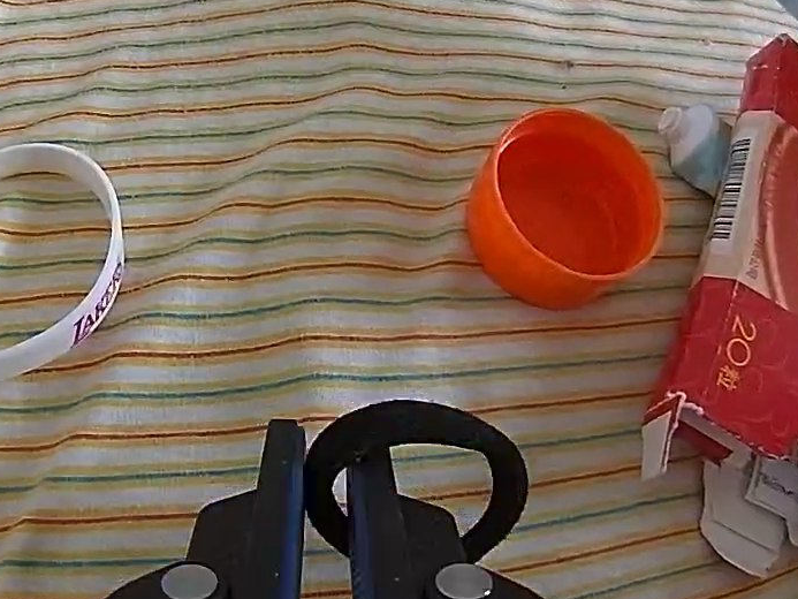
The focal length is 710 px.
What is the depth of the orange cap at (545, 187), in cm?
17.7
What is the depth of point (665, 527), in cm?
14.5
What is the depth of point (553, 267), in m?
0.151
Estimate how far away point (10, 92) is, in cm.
19.2
